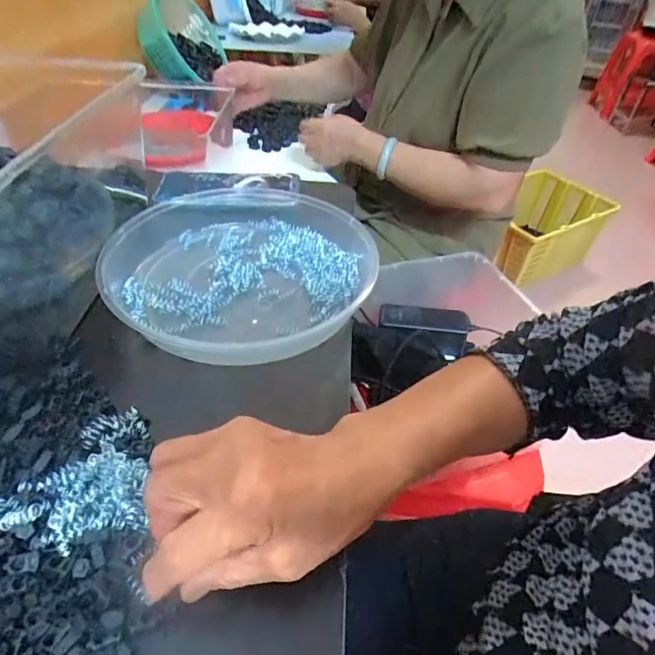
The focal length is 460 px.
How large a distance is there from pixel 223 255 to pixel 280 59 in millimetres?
1174

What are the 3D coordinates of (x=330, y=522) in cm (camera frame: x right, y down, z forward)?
(0.2, 9.0, 21.3)

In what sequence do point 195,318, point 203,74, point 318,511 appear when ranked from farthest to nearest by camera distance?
point 203,74, point 195,318, point 318,511

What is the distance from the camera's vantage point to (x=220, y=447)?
0.738ft

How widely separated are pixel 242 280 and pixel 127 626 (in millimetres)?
274

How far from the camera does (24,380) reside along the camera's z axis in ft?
1.023

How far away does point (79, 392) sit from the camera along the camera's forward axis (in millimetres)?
325

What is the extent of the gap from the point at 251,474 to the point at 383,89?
97.4cm

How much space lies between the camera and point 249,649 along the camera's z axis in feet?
0.769

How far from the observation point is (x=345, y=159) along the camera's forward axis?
0.833 meters

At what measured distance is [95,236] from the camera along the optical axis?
391mm

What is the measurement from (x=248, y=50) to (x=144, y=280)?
1.173 metres

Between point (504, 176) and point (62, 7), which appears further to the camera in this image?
point (62, 7)

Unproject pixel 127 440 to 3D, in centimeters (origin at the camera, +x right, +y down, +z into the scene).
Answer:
(-12.7, 7.2, 29.4)

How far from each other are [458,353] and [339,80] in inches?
26.11

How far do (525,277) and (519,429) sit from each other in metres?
1.470

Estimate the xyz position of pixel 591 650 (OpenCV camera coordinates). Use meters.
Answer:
(0.126, 0.155, 0.221)

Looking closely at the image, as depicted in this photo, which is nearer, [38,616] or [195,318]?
[38,616]

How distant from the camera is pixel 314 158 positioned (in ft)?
2.713

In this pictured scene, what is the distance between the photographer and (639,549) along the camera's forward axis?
0.212m

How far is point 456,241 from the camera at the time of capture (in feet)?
2.987

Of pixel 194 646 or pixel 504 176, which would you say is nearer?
pixel 194 646

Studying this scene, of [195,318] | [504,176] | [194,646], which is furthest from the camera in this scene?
[504,176]
